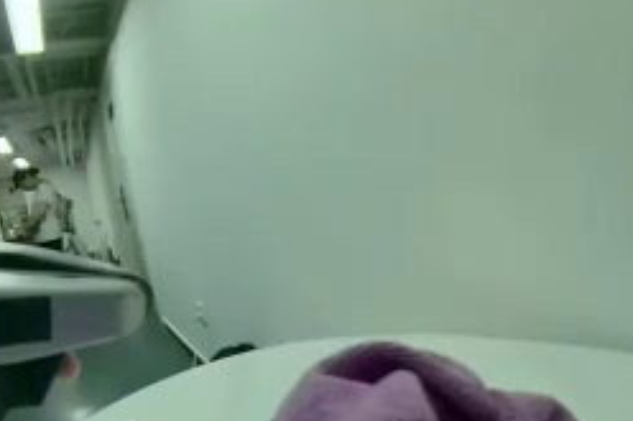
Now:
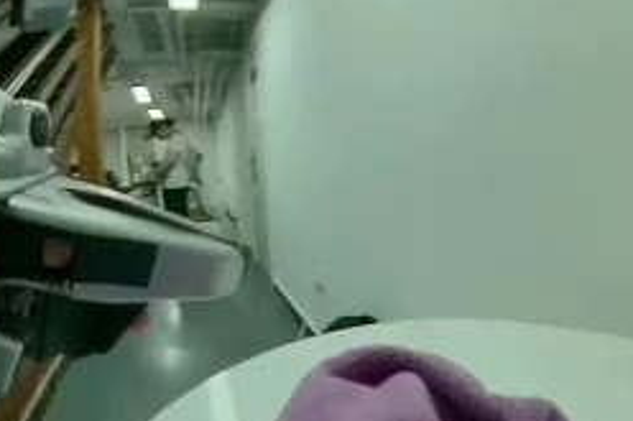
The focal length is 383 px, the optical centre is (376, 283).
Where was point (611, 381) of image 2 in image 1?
hidden
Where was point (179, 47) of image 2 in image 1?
[33, 91]
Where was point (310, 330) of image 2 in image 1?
[200, 361]
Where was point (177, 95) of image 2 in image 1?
[39, 140]
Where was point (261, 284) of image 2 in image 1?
[155, 321]
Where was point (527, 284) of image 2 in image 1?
[363, 290]
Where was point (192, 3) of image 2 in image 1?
[38, 46]
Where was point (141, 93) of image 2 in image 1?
[1, 143]
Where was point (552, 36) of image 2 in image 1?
[345, 53]
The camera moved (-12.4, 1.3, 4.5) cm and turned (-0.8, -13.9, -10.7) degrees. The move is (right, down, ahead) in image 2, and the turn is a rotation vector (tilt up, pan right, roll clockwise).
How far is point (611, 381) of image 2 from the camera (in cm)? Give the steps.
In image 1: hidden, so can't triangulate
Estimated depth ≈ 33.2 cm
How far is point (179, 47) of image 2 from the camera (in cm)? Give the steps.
In image 1: (33, 91)
Lens distortion: too large to triangulate
Estimated depth ≈ 329.8 cm
